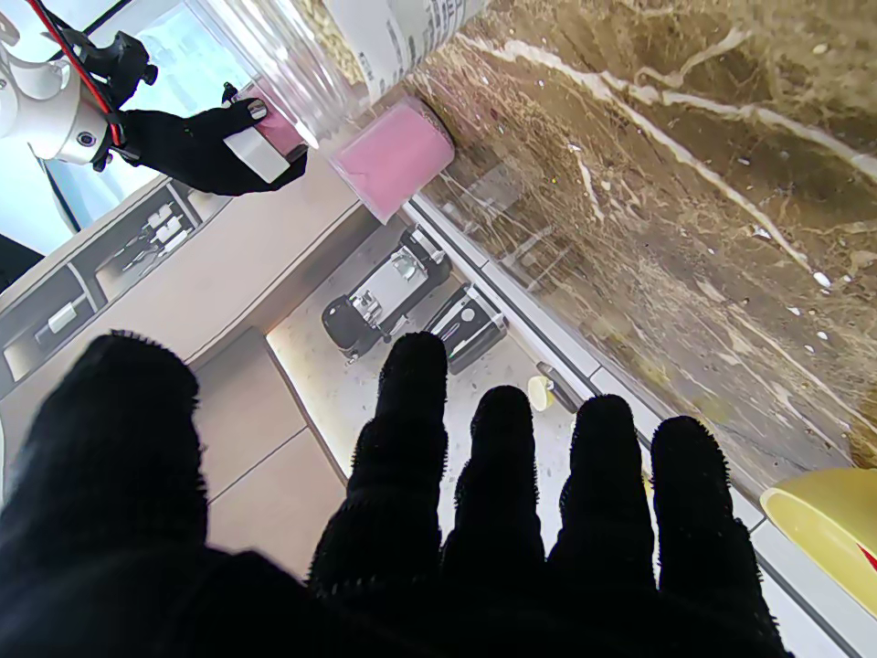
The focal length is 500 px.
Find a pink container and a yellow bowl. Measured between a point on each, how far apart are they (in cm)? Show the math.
Pink container: at (399, 153), depth ≈ 35.8 cm
Yellow bowl: at (842, 508), depth ≈ 19.8 cm
Gap in the image plane ≈ 28.1 cm
Depth gap = 35.8 − 19.8 = 16.0 cm
Total distance = √(gap in the image plane² + depth gap²) = √(28.1² + 16.0²) = 32.3 cm
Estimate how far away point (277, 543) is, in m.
0.714
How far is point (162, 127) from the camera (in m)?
0.453
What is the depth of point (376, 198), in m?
0.365
